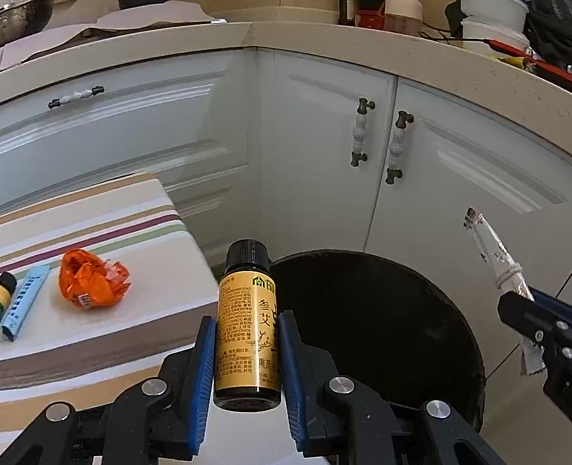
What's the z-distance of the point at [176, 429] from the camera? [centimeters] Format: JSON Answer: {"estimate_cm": 6.3}
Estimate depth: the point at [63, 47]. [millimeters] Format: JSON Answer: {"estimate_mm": 453}
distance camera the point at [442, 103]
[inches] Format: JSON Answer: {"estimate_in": 14.8}
